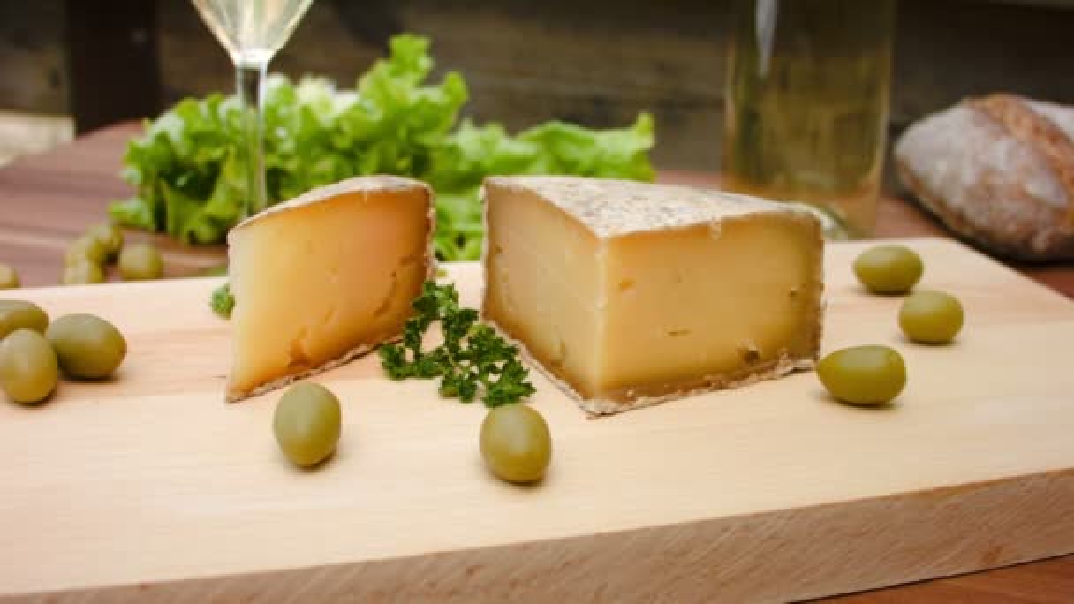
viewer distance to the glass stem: 26.2 inches
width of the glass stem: 0.3 inches
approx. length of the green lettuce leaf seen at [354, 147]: 8.7 inches
